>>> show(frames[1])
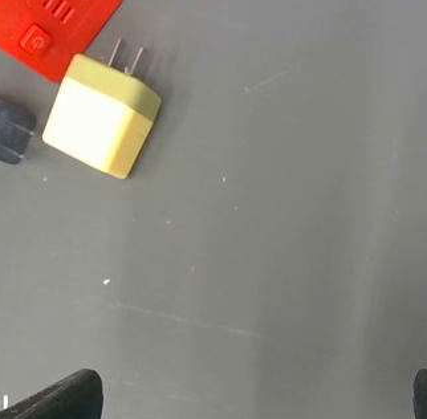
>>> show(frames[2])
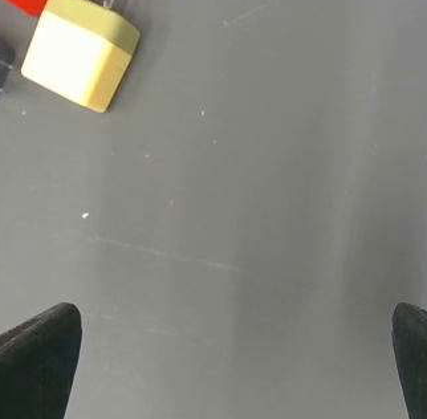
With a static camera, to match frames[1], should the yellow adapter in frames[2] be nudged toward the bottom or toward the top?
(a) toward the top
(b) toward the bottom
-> b
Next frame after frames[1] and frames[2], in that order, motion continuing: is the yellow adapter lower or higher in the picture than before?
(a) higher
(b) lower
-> a
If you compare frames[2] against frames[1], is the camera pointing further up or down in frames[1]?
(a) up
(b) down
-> a
